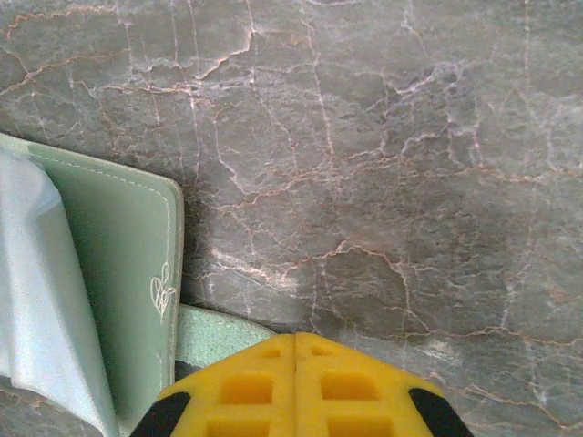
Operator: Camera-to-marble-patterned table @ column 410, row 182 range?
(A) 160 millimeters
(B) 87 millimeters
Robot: B
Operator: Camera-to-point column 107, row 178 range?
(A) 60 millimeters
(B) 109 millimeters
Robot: B
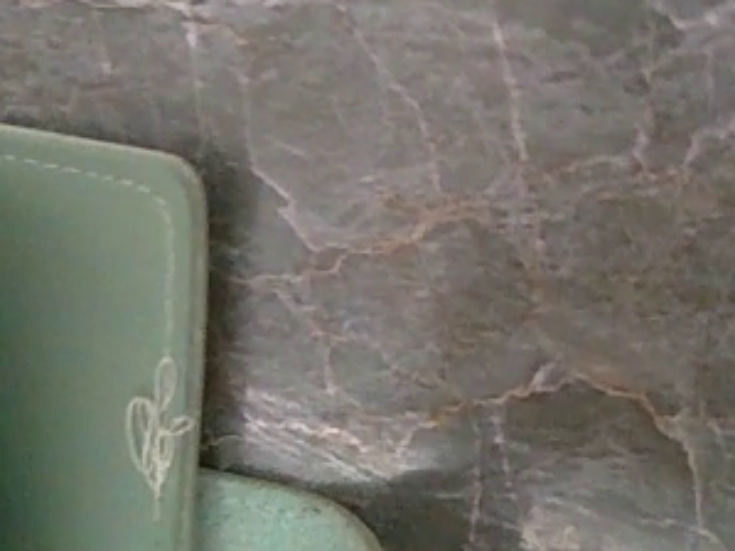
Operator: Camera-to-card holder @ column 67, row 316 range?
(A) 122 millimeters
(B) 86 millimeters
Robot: A
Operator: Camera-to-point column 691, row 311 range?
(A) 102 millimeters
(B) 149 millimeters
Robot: A
